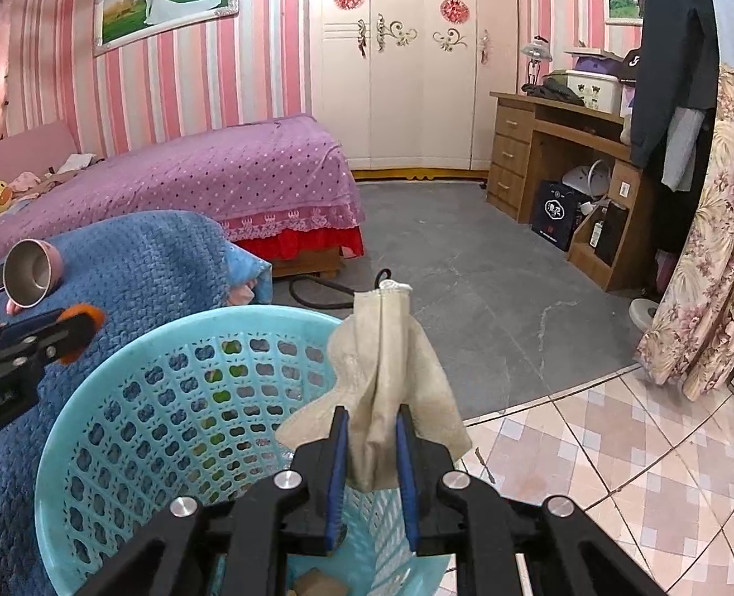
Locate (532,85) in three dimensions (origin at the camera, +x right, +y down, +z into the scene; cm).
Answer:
(91.3, -121.1, 149.5)

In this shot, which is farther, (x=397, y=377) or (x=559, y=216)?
(x=559, y=216)

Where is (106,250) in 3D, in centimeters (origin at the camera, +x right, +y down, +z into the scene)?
(-32.5, -6.6, 33.8)

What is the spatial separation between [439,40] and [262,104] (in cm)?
146.8

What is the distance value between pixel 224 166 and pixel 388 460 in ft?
3.31

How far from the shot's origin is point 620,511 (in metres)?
0.48

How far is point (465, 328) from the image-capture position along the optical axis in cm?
101.0

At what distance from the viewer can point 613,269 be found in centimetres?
114.8

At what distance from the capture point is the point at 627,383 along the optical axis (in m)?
0.78

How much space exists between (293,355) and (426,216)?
65.65 inches

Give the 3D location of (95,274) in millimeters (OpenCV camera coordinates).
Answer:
(-300, -33, 294)

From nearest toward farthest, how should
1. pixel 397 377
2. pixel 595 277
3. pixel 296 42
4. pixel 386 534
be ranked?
1. pixel 397 377
2. pixel 386 534
3. pixel 595 277
4. pixel 296 42

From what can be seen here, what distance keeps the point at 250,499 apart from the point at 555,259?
1644 mm

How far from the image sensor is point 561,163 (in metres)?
1.57

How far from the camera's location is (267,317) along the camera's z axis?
0.24 metres

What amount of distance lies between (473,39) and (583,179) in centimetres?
141.9

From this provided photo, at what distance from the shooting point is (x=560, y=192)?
1.48 metres

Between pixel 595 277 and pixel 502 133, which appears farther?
pixel 502 133

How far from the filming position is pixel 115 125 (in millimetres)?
2110

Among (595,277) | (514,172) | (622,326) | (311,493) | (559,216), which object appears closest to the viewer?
(311,493)

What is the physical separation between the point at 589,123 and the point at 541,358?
1177 millimetres

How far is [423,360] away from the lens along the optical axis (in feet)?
0.46

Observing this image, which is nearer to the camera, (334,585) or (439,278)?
(334,585)
